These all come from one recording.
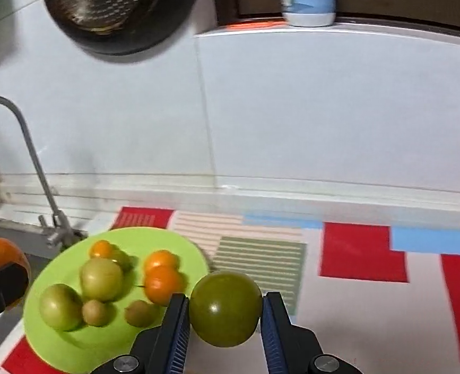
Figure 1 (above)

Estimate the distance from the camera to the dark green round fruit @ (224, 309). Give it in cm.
The estimated depth of the dark green round fruit @ (224, 309) from the camera is 10.7 cm.
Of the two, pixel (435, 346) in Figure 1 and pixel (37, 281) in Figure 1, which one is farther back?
Of pixel (435, 346) in Figure 1 and pixel (37, 281) in Figure 1, the one with the larger depth is pixel (37, 281) in Figure 1.
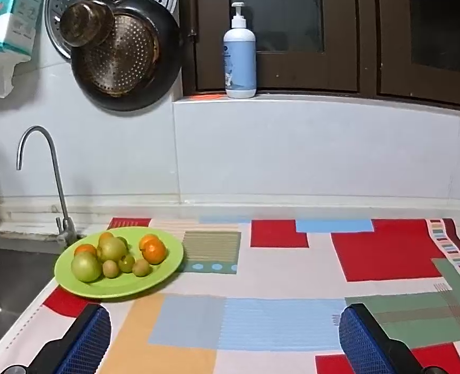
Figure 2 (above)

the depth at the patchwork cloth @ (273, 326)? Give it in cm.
Looking through the camera, the patchwork cloth @ (273, 326) is about 37.5 cm away.
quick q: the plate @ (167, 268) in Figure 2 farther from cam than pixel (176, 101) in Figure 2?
No
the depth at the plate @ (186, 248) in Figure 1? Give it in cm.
The plate @ (186, 248) in Figure 1 lies at roughly 37.5 cm from the camera.
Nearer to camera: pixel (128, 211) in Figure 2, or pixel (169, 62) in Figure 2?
For pixel (128, 211) in Figure 2 versus pixel (169, 62) in Figure 2, closer to the camera is pixel (169, 62) in Figure 2.
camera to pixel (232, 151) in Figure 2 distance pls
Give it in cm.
Pixel (232, 151) in Figure 2 sits 62.4 cm from the camera.
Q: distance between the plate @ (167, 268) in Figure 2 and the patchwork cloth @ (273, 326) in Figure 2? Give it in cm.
The plate @ (167, 268) in Figure 2 and the patchwork cloth @ (273, 326) in Figure 2 are 19.0 cm apart.
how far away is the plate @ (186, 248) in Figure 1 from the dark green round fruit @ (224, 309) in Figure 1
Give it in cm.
Measured point to point, the dark green round fruit @ (224, 309) in Figure 1 and the plate @ (186, 248) in Figure 1 are 27.4 cm apart.
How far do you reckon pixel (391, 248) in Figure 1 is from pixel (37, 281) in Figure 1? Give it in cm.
Pixel (391, 248) in Figure 1 and pixel (37, 281) in Figure 1 sit about 43.1 cm from each other.
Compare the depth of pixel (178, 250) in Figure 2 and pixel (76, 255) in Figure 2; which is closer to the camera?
Out of pixel (178, 250) in Figure 2 and pixel (76, 255) in Figure 2, closest to the camera is pixel (76, 255) in Figure 2.
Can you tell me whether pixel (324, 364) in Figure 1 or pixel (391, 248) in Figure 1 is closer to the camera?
Of pixel (324, 364) in Figure 1 and pixel (391, 248) in Figure 1, the one in front from the camera's view is pixel (324, 364) in Figure 1.
